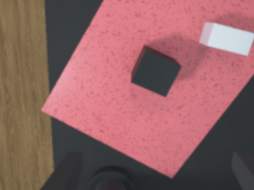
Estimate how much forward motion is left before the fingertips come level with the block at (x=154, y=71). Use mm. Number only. 219
